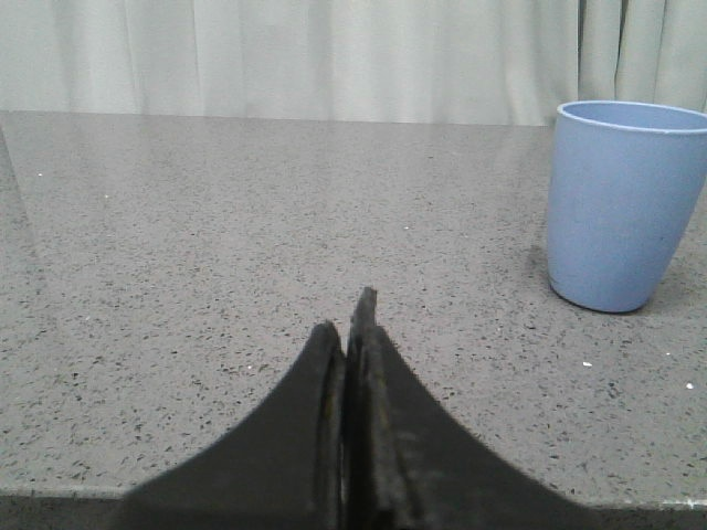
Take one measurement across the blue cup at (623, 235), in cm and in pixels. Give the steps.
Physical size ≈ 12.2 cm
Edges: (618, 312), (633, 102)
Size in the image = √((633 − 618)² + (312 − 102)²) = 211 px
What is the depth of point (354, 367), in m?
0.111
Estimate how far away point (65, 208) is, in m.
0.435
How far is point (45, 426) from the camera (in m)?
0.216
